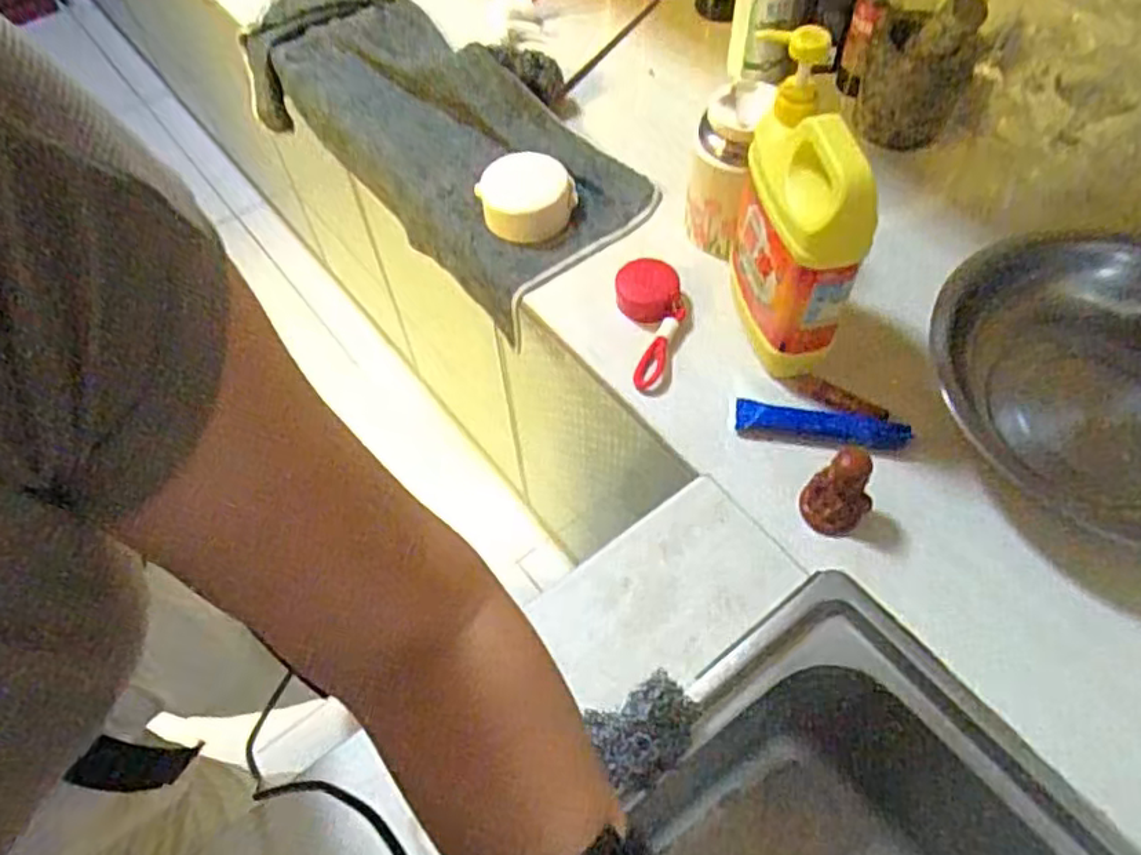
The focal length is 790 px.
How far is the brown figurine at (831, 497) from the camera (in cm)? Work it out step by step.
Edges: (845, 446), (844, 536)
Real size: about 7.0 cm
Size in the image = sqrt((845 - 844)^2 + (536 - 446)^2) = 90 px
Distance = focal length * real size / size in the image = 790 * 7.0 / 90 = 61.4 cm
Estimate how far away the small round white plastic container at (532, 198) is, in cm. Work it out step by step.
Edges: (474, 192), (577, 192)
Real size: about 10.6 cm
Size in the image = 577 - 474 = 103 px
Distance = focal length * real size / size in the image = 790 * 10.6 / 103 = 81.3 cm
